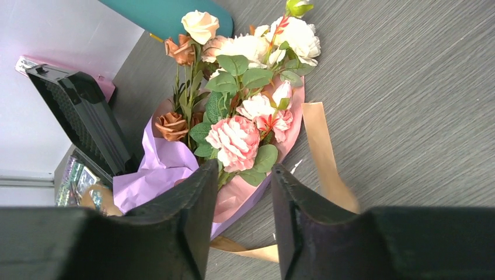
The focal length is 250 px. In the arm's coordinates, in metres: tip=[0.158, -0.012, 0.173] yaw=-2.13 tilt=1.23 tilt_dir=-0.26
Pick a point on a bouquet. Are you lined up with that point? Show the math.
Bouquet: pixel (229, 122)
Going straight down, the gripper lands at: (343, 184)
Error right in the picture ≈ -0.112 m
Error up in the picture ≈ 0.077 m
Picture right, in the arm's axes = (cos(yaw), sin(yaw)) = (cos(-2.13), sin(-2.13)) = (-0.531, -0.848)
Picture up, in the arm's axes = (-sin(yaw), cos(yaw)) = (0.848, -0.531)
Move = error right * picture right + error up * picture up = -0.112 * (-0.531, -0.848) + 0.077 * (0.848, -0.531) = (0.125, 0.054) m
Goal = tip + move = (0.158, -0.012) + (0.125, 0.054) = (0.283, 0.042) m
Length of the move = sqrt(0.125^2 + 0.054^2) = 0.136 m
Lined up (within 0.02 m)? 0.136 >= 0.02, so no
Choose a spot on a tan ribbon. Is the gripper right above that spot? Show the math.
Tan ribbon: pixel (335, 192)
Going straight down, the gripper lands at: (343, 184)
Error right in the picture ≈ -0.009 m
Error up in the picture ≈ -0.008 m
Picture right, in the arm's axes = (cos(yaw), sin(yaw)) = (cos(-2.13), sin(-2.13)) = (-0.531, -0.848)
Picture up, in the arm's axes = (-sin(yaw), cos(yaw)) = (0.848, -0.531)
Move = error right * picture right + error up * picture up = -0.009 * (-0.531, -0.848) + (-0.008) * (0.848, -0.531) = (-0.002, 0.012) m
Goal = tip + move = (0.158, -0.012) + (-0.002, 0.012) = (0.156, 0.000) m
Length of the move = sqrt((-0.002)^2 + 0.012^2) = 0.012 m
Lined up (within 0.02 m)? 0.012 < 0.02, so yes
